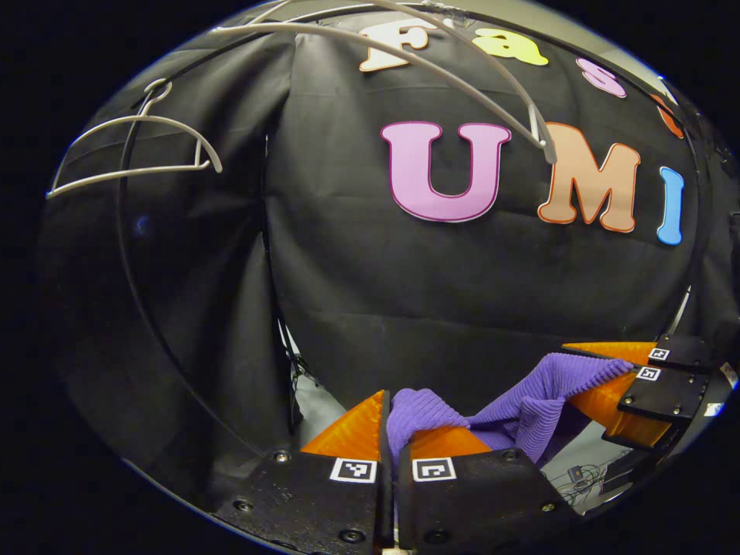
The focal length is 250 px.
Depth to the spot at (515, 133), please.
That's 39.4 cm.
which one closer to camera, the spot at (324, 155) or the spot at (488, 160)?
The spot at (488, 160) sits closer.
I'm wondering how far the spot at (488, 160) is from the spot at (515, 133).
Close to 11.0 cm.
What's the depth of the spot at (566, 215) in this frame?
It's about 41.1 cm away.
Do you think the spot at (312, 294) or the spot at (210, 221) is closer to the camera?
The nearer one is the spot at (210, 221).
